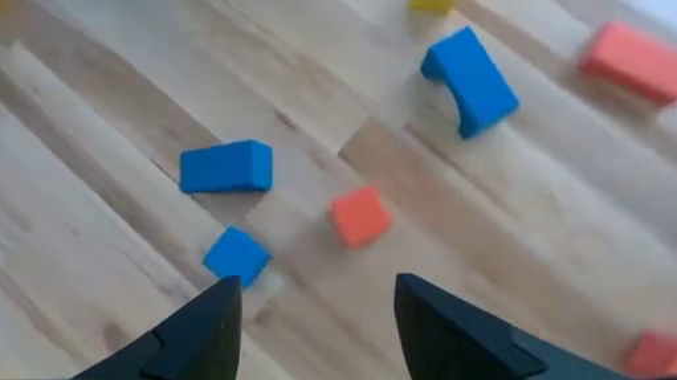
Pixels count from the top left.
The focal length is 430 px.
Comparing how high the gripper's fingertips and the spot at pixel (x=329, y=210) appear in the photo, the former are lower.
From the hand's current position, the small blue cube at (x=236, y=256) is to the left.
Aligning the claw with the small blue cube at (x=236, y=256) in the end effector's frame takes 3.9 cm to the left and 6.0 cm down.
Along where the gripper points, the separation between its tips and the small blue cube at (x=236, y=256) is 14.6 cm.
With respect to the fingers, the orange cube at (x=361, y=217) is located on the right.
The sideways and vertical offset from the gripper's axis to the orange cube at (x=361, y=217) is 3.7 cm to the right and 3.6 cm down.
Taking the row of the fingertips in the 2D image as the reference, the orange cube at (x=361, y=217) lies above it.
